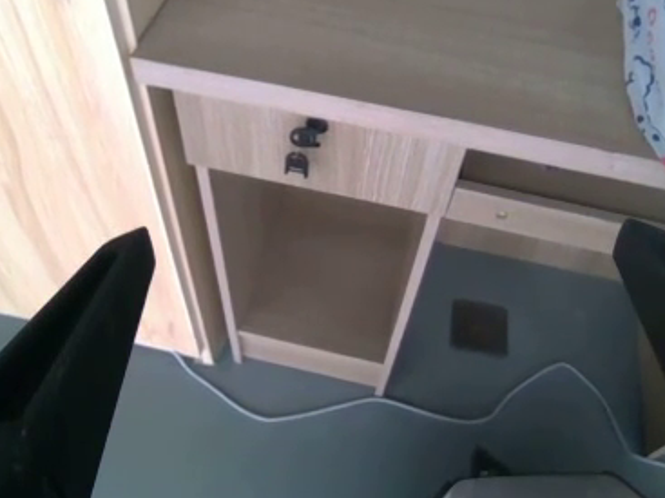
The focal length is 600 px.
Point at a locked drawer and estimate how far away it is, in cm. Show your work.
Position in the image: (292, 149)
Edges: (182, 126), (454, 182)
Apparent span = sqrt((454 - 182)^2 + (182 - 126)^2) = 278 px
True span ≈ 27.6 cm
Depth = focal length * true span / apparent span = 600 * 27.6 / 278 = 59.6 cm
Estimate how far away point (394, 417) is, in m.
1.069
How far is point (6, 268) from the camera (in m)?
0.888
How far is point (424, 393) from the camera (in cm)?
109.6
